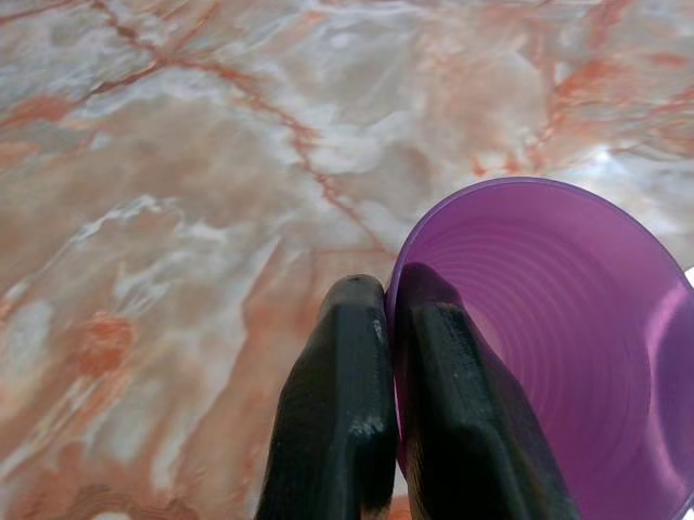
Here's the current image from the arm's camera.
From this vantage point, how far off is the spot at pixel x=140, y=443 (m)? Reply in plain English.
In this image, the depth of the spot at pixel x=140, y=443 is roughly 0.212 metres.
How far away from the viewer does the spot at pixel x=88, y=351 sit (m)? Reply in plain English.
Relative to the camera, the spot at pixel x=88, y=351 sits at a depth of 0.245 metres.
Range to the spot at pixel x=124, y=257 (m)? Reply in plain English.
By my estimate, the spot at pixel x=124, y=257 is 0.281 metres from the camera.
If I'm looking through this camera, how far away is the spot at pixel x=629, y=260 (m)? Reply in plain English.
The image puts the spot at pixel x=629, y=260 at a depth of 0.112 metres.
